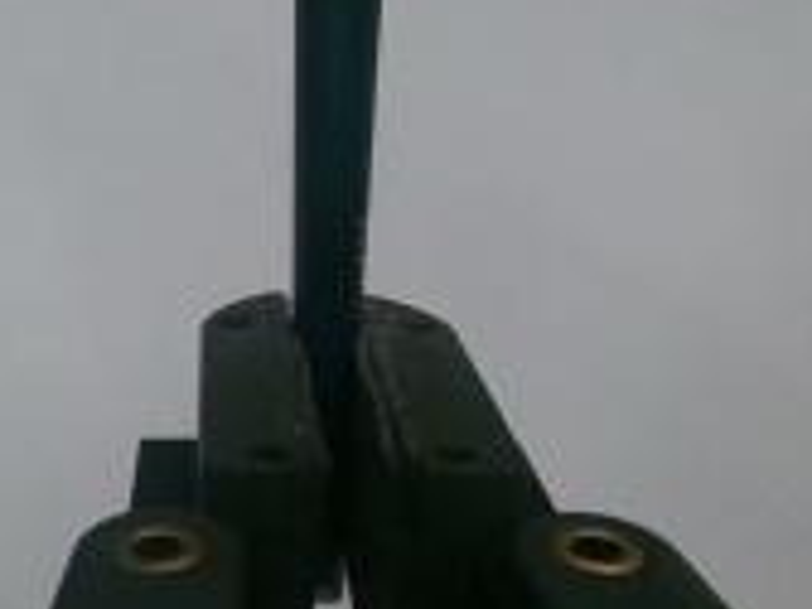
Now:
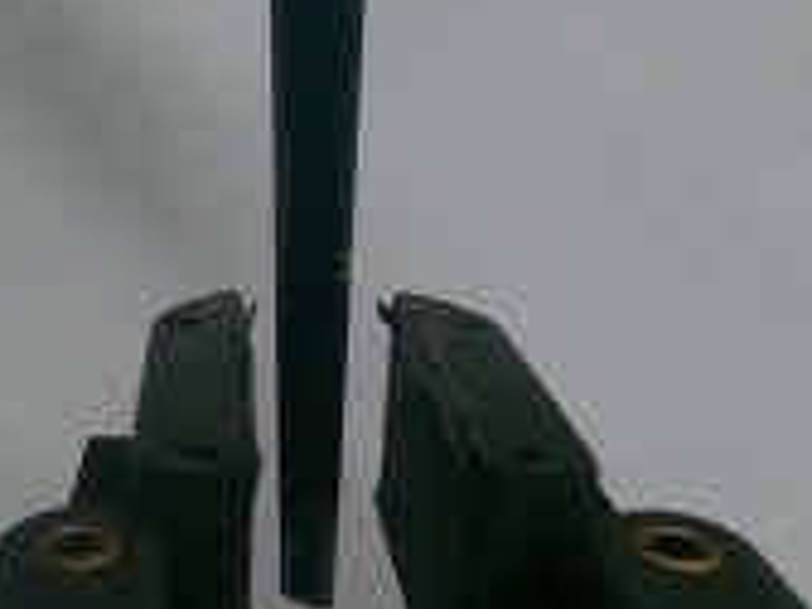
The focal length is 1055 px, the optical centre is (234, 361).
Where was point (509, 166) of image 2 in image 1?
[67, 50]
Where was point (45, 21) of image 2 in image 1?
out of view
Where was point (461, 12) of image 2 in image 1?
out of view
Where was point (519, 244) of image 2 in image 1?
[65, 107]
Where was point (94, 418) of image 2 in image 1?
out of view
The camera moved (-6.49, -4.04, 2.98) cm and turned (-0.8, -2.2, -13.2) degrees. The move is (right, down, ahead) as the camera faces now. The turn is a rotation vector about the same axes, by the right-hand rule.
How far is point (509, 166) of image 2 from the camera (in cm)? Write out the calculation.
Same point in image 1: (67, 50)
Lens distortion: small
Without the rotation = (67, 50) rotated by (0.8, 2.2, 13.2) degrees = (184, 10)
Shift in x = 184 − 509 = -325 px
Pixels from centre = 184 − 234 = -50 px
Depth = (focal length × move right − pixels from centre × move ahead) ÷ shift = (1055 × (-6.49) − (-50) × 2.98) ÷ (-325) = (-6846.95 − (-149)) ÷ (-325) = -6697.95 ÷ (-325) = 20.6 cm
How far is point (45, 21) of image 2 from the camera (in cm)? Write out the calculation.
Same point in image 1: out of view, so can't triangulate
Depth ≈ 19.7 cm
